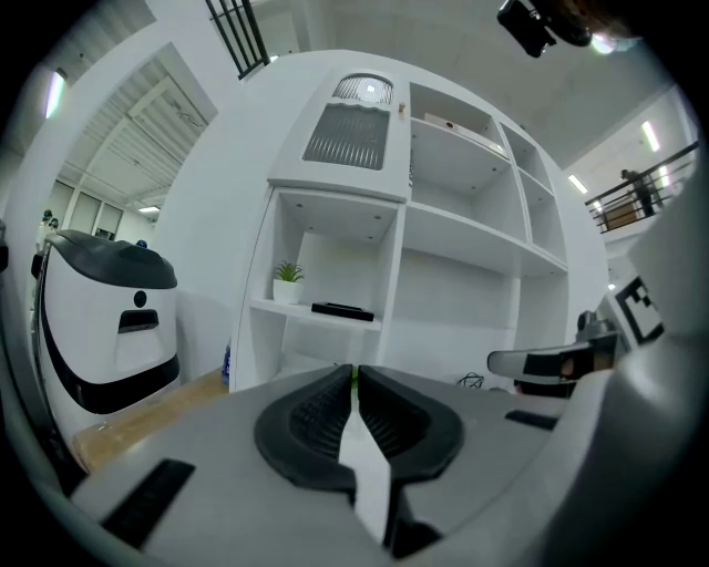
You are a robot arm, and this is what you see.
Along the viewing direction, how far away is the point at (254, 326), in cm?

approx. 31.5 cm

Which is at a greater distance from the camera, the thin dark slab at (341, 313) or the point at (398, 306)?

the point at (398, 306)

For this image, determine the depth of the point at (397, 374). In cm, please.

approx. 9.3 cm

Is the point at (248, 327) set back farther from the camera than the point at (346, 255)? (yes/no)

no

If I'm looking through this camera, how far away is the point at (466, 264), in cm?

approx. 61.7 cm

